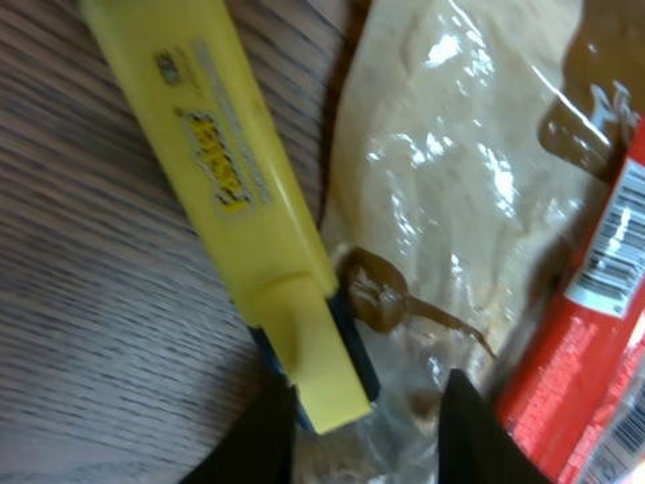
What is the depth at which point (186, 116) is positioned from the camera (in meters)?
0.090

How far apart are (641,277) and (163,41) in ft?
0.368

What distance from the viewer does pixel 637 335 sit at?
0.317 feet

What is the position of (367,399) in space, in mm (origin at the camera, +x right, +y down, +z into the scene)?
(12, 40, 110)

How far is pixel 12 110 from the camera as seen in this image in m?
0.099

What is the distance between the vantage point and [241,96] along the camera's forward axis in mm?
90

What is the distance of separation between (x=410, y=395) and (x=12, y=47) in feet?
0.392

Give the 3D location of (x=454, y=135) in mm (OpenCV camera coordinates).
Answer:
(29, -23, 94)

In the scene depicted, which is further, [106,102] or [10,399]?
[10,399]

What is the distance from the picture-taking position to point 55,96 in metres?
0.100

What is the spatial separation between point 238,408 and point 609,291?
0.107m

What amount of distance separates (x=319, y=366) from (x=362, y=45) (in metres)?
0.074

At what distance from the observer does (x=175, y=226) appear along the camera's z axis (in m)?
0.114

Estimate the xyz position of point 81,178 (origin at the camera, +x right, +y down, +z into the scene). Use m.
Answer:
(-0.056, -0.015, 0.106)

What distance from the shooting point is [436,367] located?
10.6 centimetres

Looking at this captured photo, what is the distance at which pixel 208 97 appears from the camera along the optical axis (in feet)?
0.293

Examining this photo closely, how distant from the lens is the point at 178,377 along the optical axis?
0.129m

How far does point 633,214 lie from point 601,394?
0.044 m

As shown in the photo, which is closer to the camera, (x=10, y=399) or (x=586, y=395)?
(x=586, y=395)

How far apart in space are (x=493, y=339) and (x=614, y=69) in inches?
2.68
